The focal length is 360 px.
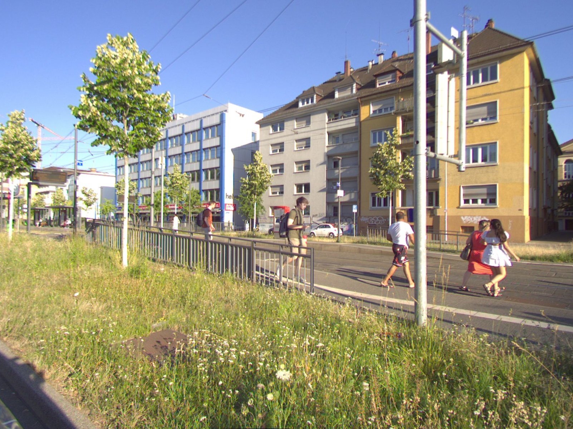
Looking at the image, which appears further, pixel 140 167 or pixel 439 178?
pixel 140 167

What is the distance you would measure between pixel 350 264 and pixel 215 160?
46358 mm

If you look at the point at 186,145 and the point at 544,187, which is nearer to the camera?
the point at 544,187

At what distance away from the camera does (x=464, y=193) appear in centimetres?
3138

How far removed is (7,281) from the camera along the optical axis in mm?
7118

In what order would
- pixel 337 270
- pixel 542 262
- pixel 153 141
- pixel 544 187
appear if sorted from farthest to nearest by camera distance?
pixel 544 187 → pixel 542 262 → pixel 337 270 → pixel 153 141

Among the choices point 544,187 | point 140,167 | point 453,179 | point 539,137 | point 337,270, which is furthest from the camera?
point 140,167

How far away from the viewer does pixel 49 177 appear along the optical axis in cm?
1775

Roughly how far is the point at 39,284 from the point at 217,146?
4995 centimetres

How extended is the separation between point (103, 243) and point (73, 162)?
454cm

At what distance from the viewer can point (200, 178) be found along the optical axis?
2267 inches

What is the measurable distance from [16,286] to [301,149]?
40.4 metres

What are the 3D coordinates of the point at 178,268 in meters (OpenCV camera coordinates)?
(-2.70, 1.31, 8.72)

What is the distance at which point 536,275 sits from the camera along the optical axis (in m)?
10.3

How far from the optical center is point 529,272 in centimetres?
1072

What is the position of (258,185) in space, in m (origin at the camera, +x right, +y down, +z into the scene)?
(-2.07, -2.05, 25.98)

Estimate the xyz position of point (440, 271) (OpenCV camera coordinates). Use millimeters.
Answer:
(4313, 1576, 10371)

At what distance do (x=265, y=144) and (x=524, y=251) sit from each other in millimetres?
43941

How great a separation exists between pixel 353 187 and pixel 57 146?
98.1ft

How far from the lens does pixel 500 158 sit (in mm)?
29716

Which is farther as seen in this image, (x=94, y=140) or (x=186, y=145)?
(x=186, y=145)

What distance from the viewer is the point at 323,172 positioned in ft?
141

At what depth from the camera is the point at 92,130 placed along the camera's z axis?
22.8 feet
